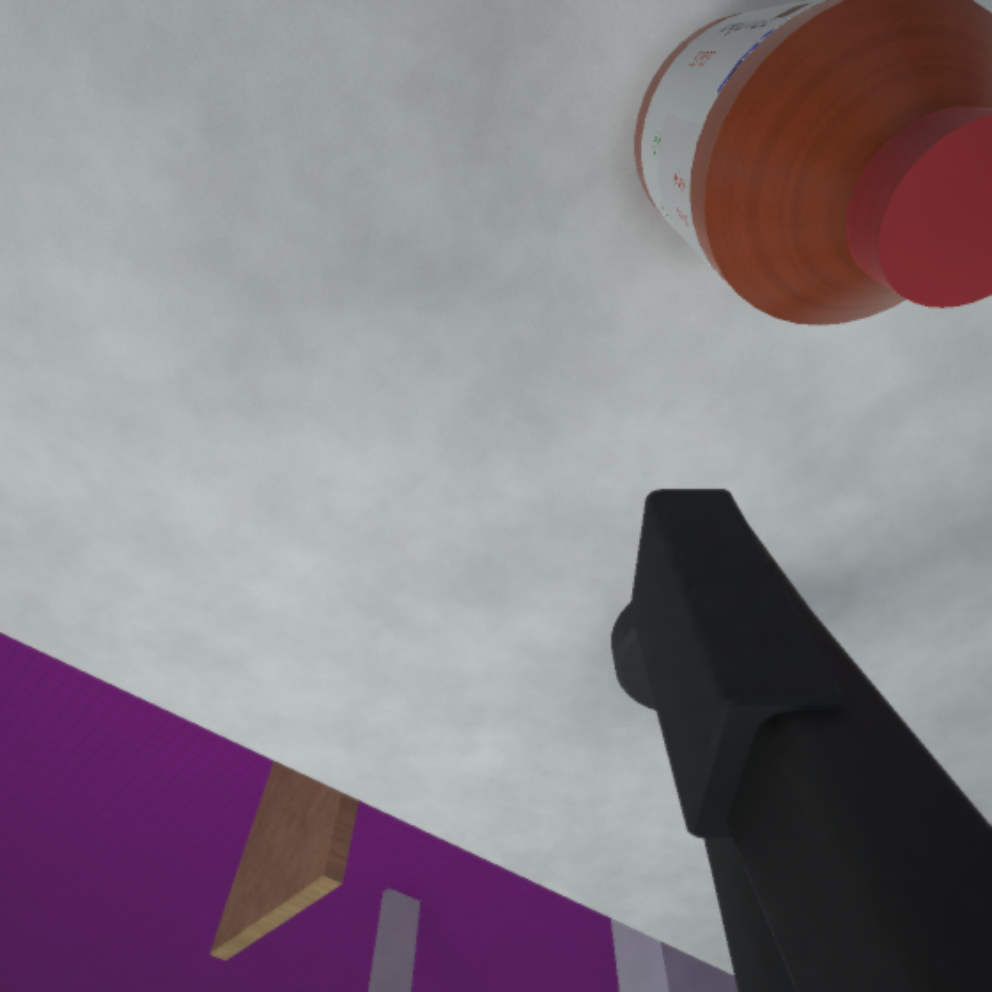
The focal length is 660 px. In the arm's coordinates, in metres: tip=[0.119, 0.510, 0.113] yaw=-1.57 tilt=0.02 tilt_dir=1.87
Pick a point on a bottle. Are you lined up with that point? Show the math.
Bottle: at (829, 155)
Spot straight below the gripper: (418, 223)
Offset right in the picture ~ 0.093 m
Offset up in the picture ~ 0.036 m
Picture right, in the arm's axes = (cos(yaw), sin(yaw)) = (cos(-1.57), sin(-1.57)) = (0.001, -1.000)
Picture up, in the arm's axes = (-sin(yaw), cos(yaw)) = (1.000, 0.001)
Move = offset right * picture right + offset up * picture up = 0.093 * (0.001, -1.000) + 0.036 * (1.000, 0.001) = (0.036, -0.093) m
Target = tip + move = (0.119, 0.510) + (0.036, -0.093) = (0.155, 0.417) m
Length of the move = sqrt(0.036**2 + (-0.093)**2) = 0.100 m
Lined up (within 0.02 m)? 0.100 >= 0.02, so no
